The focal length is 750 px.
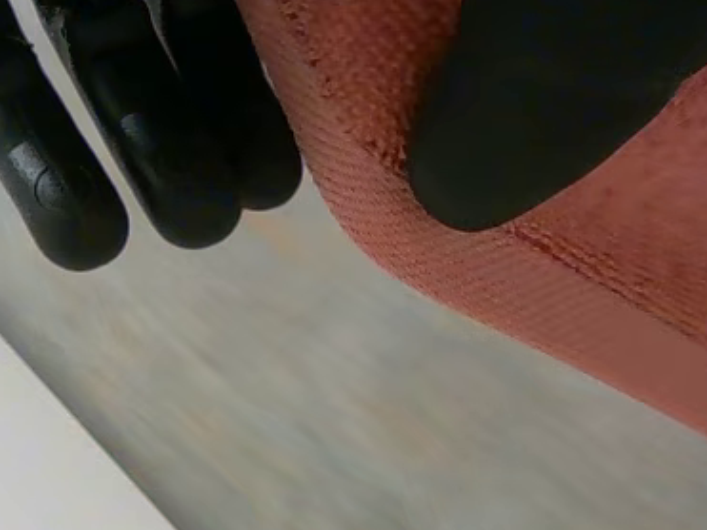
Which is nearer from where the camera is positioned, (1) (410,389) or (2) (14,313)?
(1) (410,389)

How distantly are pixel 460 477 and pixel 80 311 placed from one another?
33.2cm

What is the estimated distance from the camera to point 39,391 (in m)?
0.604

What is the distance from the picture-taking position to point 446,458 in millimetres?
510

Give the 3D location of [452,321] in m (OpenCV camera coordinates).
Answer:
(0.066, 0.038, 0.521)

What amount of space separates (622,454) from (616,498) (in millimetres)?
27

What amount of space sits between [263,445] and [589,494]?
0.223 metres

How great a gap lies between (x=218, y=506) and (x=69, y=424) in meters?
0.145

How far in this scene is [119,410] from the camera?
58.7 cm

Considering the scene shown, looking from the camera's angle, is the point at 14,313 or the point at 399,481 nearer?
the point at 399,481

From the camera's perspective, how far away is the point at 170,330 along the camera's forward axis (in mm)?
583

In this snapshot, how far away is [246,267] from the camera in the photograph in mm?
571

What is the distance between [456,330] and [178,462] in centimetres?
23.5

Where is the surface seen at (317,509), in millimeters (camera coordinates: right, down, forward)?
(-27, 173, 531)

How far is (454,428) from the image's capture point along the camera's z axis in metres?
0.511

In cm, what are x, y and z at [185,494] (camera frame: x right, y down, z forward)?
(-12.8, 17.5, 56.0)

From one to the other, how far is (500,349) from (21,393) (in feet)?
1.252

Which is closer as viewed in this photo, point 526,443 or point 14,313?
point 526,443

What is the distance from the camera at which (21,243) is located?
0.640m

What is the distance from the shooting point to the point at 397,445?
52.0cm

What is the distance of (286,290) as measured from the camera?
0.559 metres
